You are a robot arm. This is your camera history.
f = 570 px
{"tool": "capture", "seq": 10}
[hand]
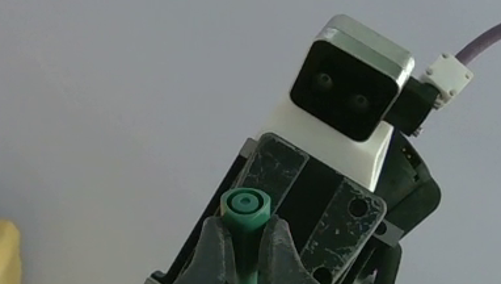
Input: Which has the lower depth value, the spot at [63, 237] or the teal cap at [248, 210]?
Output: The teal cap at [248, 210].
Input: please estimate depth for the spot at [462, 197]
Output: 27.5 inches.
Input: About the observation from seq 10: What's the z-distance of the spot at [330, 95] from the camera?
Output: 9.8 inches.
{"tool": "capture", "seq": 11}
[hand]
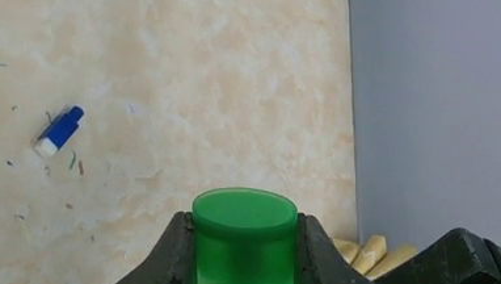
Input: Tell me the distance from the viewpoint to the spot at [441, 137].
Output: 26.3 inches.
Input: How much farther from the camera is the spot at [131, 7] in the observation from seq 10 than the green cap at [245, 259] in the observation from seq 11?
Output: 21.4 inches.
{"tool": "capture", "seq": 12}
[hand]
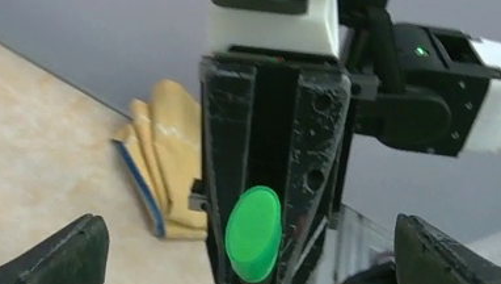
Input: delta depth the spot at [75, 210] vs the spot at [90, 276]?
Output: 17.3 inches.
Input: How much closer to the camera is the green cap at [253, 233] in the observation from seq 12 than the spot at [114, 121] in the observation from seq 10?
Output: 19.9 inches.
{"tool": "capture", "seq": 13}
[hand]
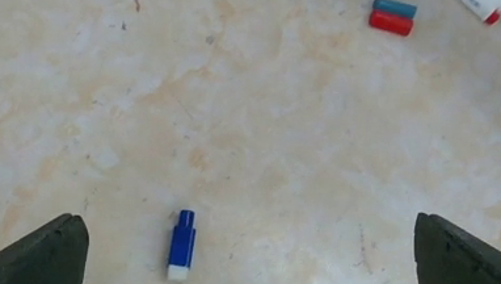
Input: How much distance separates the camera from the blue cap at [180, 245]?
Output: 12.5 inches.
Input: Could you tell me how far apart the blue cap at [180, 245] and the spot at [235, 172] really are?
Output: 2.4 inches.
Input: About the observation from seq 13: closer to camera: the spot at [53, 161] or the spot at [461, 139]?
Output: The spot at [53, 161].
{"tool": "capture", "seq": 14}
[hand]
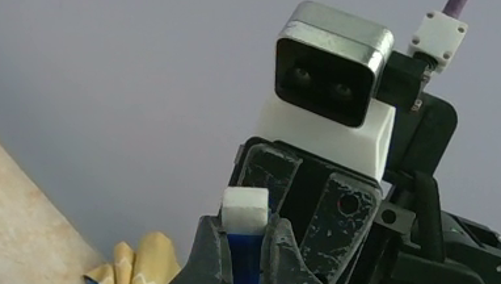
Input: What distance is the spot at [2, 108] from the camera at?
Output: 29.6 inches.
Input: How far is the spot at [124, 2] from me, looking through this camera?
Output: 28.1 inches.
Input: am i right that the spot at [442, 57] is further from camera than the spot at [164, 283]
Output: No.
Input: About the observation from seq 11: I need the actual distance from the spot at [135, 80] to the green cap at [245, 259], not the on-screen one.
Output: 12.6 inches.
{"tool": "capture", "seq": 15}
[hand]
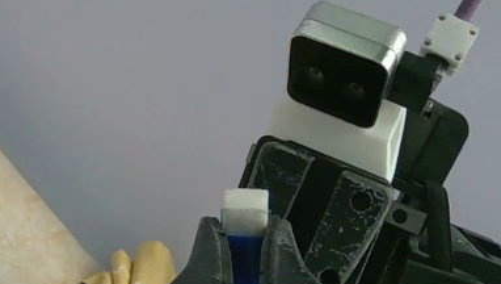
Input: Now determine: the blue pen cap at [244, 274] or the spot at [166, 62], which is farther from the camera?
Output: The spot at [166, 62].
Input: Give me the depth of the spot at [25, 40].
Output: 29.2 inches.
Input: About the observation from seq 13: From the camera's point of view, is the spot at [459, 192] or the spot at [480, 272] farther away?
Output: The spot at [459, 192].
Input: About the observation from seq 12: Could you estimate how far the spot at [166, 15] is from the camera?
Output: 28.7 inches.
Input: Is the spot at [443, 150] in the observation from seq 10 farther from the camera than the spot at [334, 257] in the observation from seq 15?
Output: Yes.
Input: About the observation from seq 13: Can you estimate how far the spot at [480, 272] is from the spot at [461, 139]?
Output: 12.5 inches.
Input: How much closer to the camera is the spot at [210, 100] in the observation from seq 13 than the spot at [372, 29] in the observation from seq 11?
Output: 15.0 inches.
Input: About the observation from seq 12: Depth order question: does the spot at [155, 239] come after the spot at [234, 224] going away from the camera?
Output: Yes.
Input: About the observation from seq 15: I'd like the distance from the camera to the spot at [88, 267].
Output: 25.0 inches.
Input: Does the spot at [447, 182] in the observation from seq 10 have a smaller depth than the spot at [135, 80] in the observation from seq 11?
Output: No.
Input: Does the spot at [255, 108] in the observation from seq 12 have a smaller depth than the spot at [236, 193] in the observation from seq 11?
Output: No.
